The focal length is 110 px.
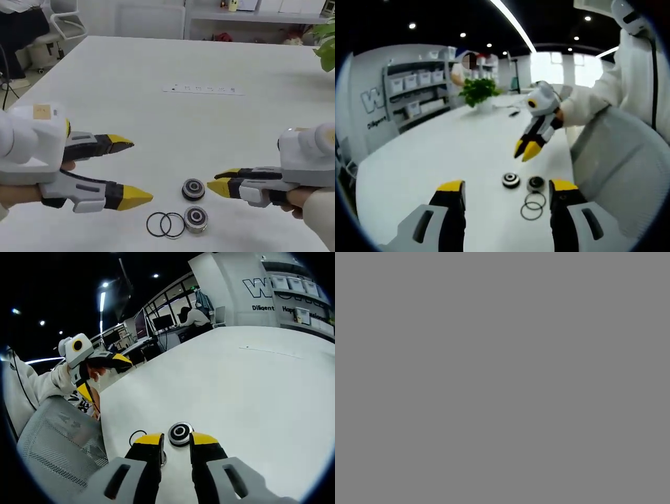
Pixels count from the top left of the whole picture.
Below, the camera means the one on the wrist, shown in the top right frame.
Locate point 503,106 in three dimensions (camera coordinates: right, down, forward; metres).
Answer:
(0.005, -0.200, 1.104)

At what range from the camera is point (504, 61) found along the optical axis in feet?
14.989

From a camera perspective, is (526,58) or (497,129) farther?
(526,58)

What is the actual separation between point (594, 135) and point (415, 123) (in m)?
2.933

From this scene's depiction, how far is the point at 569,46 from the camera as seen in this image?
3239 mm

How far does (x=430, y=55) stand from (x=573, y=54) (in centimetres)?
532.4

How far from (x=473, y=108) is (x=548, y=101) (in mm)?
1053

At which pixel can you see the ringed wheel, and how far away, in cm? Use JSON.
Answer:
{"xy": [512, 180], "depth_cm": 23.5}

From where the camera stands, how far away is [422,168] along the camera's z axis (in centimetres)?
31.0

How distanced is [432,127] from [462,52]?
3.441m

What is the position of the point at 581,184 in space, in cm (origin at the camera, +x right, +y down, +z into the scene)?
(22.9, 16.9, 23.4)

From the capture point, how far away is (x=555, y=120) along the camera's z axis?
241mm

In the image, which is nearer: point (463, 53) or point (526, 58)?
point (463, 53)

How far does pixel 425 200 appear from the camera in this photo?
0.188 meters

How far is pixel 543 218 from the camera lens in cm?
14.7

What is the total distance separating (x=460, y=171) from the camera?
0.301 m

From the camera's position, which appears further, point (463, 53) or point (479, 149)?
point (463, 53)

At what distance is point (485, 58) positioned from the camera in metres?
3.664
